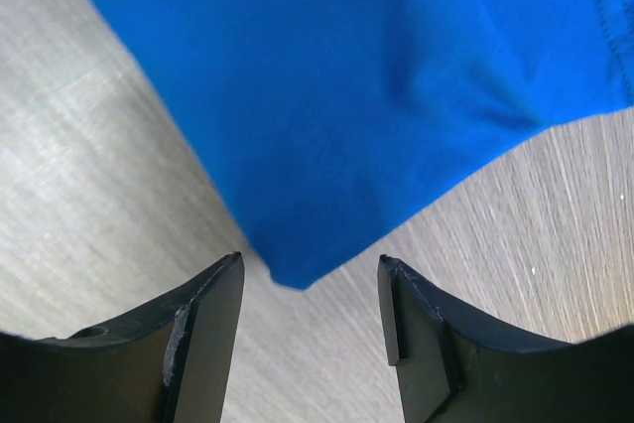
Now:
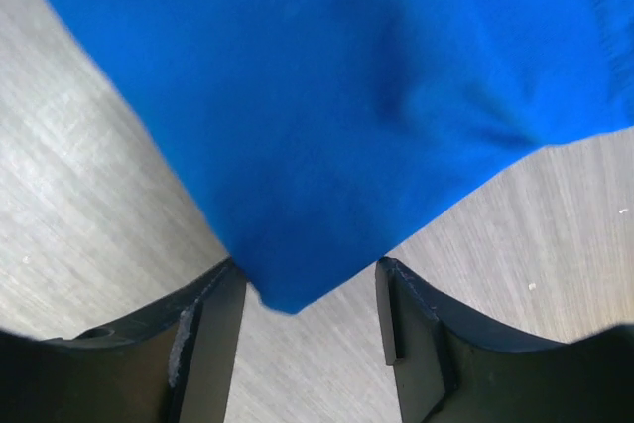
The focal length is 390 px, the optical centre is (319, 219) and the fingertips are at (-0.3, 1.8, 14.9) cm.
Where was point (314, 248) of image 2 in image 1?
[323, 226]
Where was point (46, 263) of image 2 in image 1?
[66, 240]
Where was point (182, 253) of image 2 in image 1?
[196, 232]
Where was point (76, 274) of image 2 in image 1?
[95, 251]
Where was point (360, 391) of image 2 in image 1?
[367, 373]
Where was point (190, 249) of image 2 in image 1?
[203, 228]
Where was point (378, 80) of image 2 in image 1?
[388, 62]
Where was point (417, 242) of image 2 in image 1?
[422, 222]
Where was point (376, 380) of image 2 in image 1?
[382, 363]
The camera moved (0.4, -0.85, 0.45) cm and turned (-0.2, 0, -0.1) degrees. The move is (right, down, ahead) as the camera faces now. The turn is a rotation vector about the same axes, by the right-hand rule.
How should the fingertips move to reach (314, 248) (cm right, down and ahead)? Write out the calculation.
Same point in image 1: (323, 226)
Lens distortion: small
Without the rotation = (323, 226) rotated by (0.2, 0, 0.1) degrees = (323, 225)
Shift in y = 225 − 248 = -23 px
Pixels from centre = 225 − 219 = 6 px
Depth = (focal length × move down − pixels from centre × move ahead) / shift = (390 × (-0.85) − 6 × 0.45) / (-23) = (-331.5 − 2.7) / (-23) = -334.2 / (-23) = 14.5 cm
Right of the camera = (x − centre x) × depth / focal length = (314 − 319) × 14.5 / 390 = -0.2 cm
Down from the camera = (y − centre y) × depth / focal length = (248 − 219) × 14.5 / 390 = 1.1 cm
From the fingertips = (right, down, depth) − fingertips = (-0.2, 1.1, 14.5) − (-0.3, 1.8, 14.9) = (0.1, -0.7, -0.4) cm
Would closing now pinch that exact spot? yes
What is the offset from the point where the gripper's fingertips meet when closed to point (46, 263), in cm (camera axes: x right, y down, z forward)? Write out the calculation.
Same point in image 1: (66, 240)
Lens distortion: small
Without the rotation = (66, 240) rotated by (0.2, 0, 0.1) degrees = (66, 238)
Shift in y = 238 − 263 = -25 px
Pixels from centre = 238 − 219 = 19 px
Depth = (focal length × move down − pixels from centre × move ahead) / shift = (390 × (-0.85) − 19 × 0.45) / (-25) = (-331.5 − 8.55) / (-25) = -340.05 / (-25) = 13.6 cm
Right of the camera ≈ -9.7 cm
Down from the camera ≈ 1.6 cm
From the fingertips = (right, down, depth) − fingertips = (-9.7, 1.6, 13.6) − (-0.3, 1.8, 14.9) = (-9.4, -0.2, -1.3) cm
Would closing now pinch that exact spot? no
